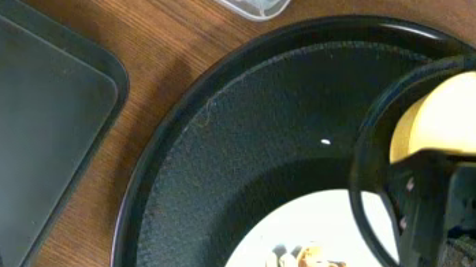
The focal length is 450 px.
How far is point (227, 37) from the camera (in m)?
0.330
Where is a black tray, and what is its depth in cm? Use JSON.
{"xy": [249, 145], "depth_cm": 32.2}
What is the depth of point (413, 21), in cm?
35.6
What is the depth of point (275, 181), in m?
0.323
